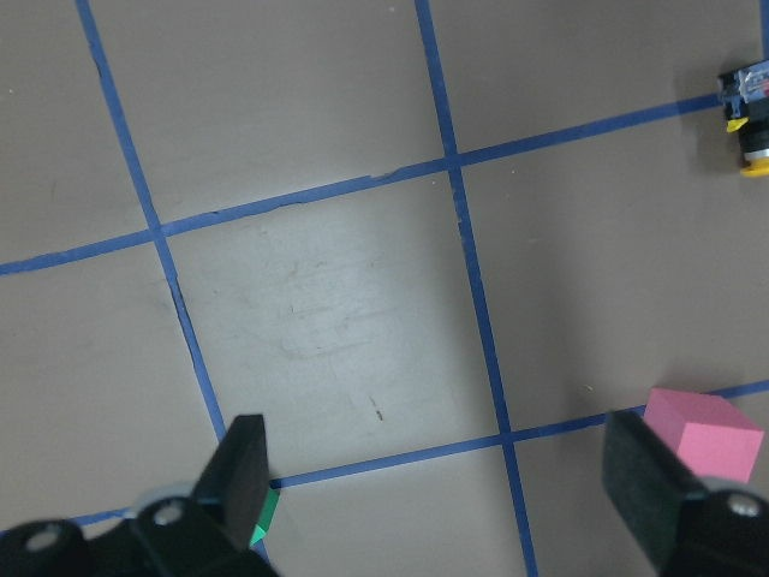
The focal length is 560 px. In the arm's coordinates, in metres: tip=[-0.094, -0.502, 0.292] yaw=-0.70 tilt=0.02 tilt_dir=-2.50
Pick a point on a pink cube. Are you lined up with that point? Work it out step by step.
Pink cube: at (716, 441)
Going straight down, the gripper lands at: (418, 252)
Gap right in the image ≈ 0.216 m
Gap up in the image ≈ -0.133 m
Image right, in the arm's axes = (cos(yaw), sin(yaw)) = (cos(-0.70), sin(-0.70)) = (0.765, -0.644)
Image up, in the arm's axes = (-sin(yaw), cos(yaw)) = (0.644, 0.765)
Move = gap right × image right + gap up × image up = 0.216 × (0.765, -0.644) + (-0.133) × (0.644, 0.765) = (0.080, -0.241) m
Target = tip + move = (-0.094, -0.502) + (0.080, -0.241) = (-0.014, -0.743) m
Length of the move = √(0.080² + (-0.241)²) = 0.254 m
Lined up (within 0.02 m)? 0.254 ≥ 0.02, so no
